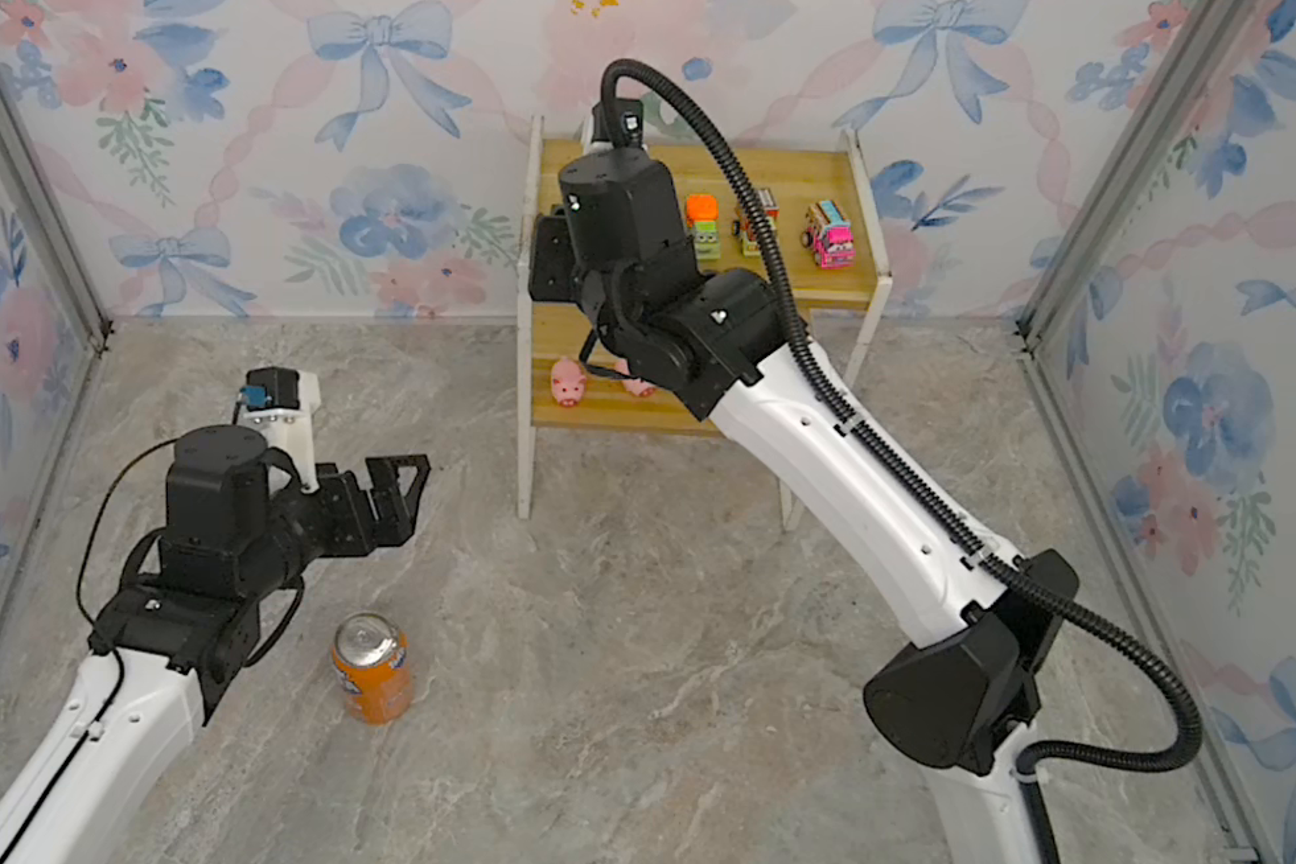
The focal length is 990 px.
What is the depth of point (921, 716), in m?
0.559
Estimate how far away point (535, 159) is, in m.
0.865
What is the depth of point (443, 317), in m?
1.261
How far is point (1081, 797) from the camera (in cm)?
87.0
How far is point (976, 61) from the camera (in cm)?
100.0
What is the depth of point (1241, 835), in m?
0.882
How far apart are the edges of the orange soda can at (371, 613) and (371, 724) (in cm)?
11.6
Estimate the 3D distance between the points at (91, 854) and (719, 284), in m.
0.453
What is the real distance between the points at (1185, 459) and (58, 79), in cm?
121.5
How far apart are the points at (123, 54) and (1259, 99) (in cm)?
108.5
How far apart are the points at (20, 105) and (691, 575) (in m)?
0.851
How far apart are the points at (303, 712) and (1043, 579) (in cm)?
64.6
